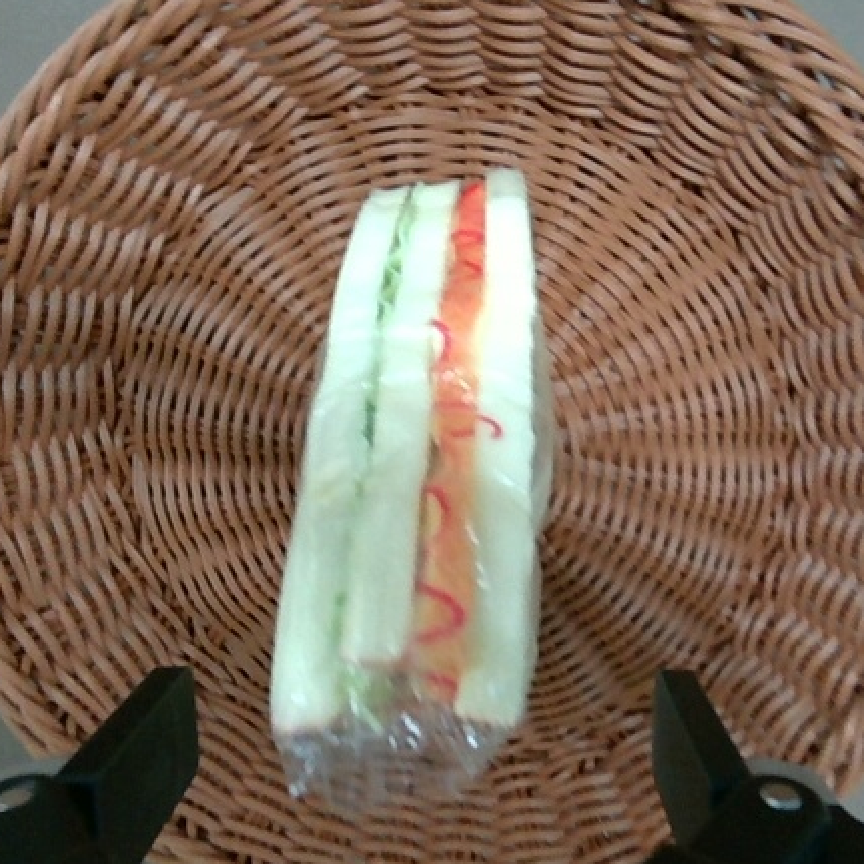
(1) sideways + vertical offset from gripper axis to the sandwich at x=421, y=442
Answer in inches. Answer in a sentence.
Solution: The sideways and vertical offset from the gripper's axis to the sandwich at x=421, y=442 is 0.1 in left and 1.9 in up.
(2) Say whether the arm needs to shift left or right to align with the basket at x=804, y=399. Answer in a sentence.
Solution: The basket at x=804, y=399 lies to the gripper's right.
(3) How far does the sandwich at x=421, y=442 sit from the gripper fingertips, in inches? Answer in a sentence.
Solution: Distance from the claw tips to the sandwich at x=421, y=442 is estimated at 2.0 in.
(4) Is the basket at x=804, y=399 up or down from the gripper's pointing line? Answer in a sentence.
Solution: In the end effector's frame, the vertical direction toward the basket at x=804, y=399 is up.
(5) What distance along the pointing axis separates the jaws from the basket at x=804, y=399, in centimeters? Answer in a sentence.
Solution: Along where the gripper points, the separation between its tips and the basket at x=804, y=399 is 8.7 cm.
